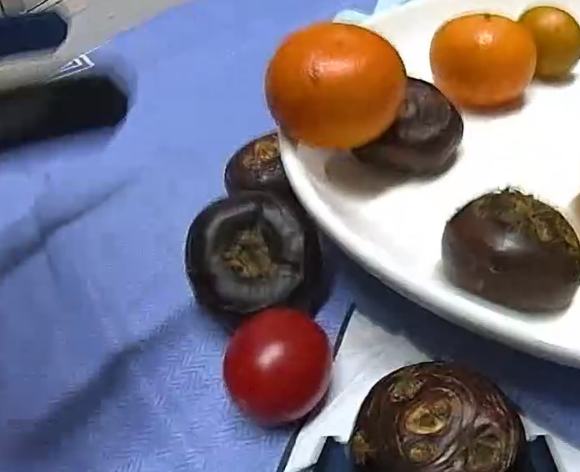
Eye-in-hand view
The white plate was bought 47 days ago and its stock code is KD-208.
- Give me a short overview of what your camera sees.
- I see a tabletop with a blue cloth and part of a white plate. There are several round, fruit-like items in orange, red and dark brown. Some dark, blurry objects are at the upper left.
- The point at x=454, y=57 is how far from the dark brown fruit at x=414, y=128, in centimetres? A rough figure will do.
- Around 5 cm, point to point.
- From the camera, how far is the point at x=143, y=167, in centimetres? A rough figure will do.
- About 26 cm from the camera.
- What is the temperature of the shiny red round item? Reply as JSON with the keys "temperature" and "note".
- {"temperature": null, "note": "I can't tell the temperature from a photo."}
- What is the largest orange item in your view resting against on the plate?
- A dark brown, fruit-like item
- In this image, which is closer: the dark brown fruit at x=414, y=128 or the point at x=447, y=71?
- The dark brown fruit at x=414, y=128 is in front.
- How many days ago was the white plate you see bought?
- 47 days ago
